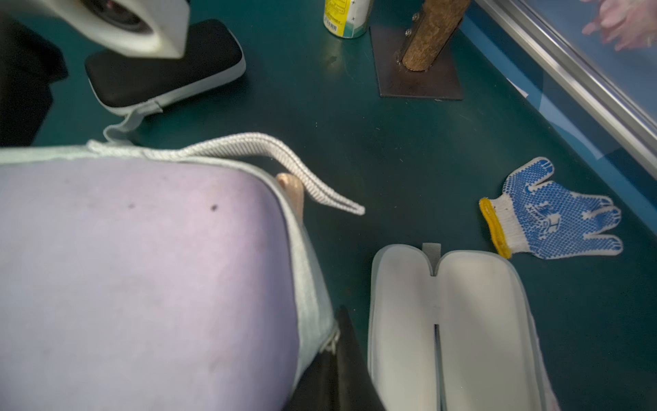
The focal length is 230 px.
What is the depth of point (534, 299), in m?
0.289
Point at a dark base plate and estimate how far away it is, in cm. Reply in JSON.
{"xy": [420, 81], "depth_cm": 38.7}
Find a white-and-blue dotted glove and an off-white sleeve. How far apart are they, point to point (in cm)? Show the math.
White-and-blue dotted glove: pixel (554, 220), depth ~ 31.6 cm
Off-white sleeve: pixel (479, 320), depth ~ 23.9 cm
Gap across the image ~ 17.7 cm
Depth gap = 31.6 - 23.9 = 7.7 cm
Straight-line distance = sqrt(gap across the image**2 + depth gap**2) = sqrt(17.7**2 + 7.7**2) = 19.3 cm
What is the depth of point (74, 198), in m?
0.068
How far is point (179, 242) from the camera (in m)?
0.063
